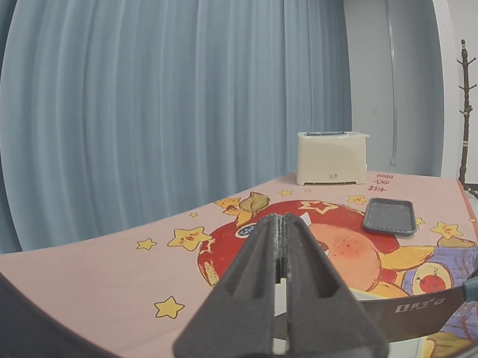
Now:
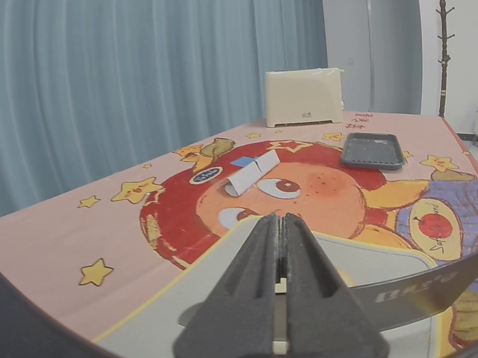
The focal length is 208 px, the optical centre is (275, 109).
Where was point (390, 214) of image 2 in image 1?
[399, 274]
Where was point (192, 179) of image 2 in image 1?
[237, 233]
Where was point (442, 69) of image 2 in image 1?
[464, 120]
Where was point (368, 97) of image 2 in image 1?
[391, 145]
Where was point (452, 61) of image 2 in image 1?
[474, 111]
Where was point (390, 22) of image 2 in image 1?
[413, 72]
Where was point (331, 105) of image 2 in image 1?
[356, 167]
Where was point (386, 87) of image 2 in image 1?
[409, 136]
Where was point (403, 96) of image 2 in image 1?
[425, 147]
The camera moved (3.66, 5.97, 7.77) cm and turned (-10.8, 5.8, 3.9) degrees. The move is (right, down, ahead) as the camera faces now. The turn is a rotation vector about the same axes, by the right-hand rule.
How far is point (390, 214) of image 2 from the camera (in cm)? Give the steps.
Match in image 1: (399, 274)
Lens distortion: too large to triangulate
Depth by eye ~ 19.7 cm
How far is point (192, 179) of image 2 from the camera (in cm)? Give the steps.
Match in image 1: (237, 233)
Lens distortion: too large to triangulate
Depth by eye ~ 31.1 cm
